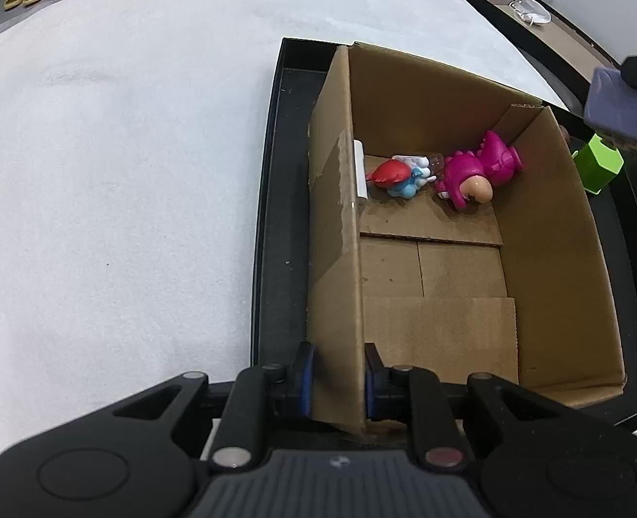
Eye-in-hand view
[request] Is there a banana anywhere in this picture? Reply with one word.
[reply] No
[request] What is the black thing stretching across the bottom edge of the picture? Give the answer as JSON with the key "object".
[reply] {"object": "robot gripper"}
[request] In the actual world, the spot at (431, 284) is how far from the magenta dinosaur toy at (479, 169), in millimeters? Just the number.
[reply] 88
[request] How far does the camera sit from the cardboard box at (556, 252), in millimeters? Just the number.
[reply] 198
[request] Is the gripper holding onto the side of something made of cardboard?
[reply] Yes, its fingers are on either side of a cardboard wall.
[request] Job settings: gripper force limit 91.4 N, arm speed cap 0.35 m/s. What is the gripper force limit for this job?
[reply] 91.4 N
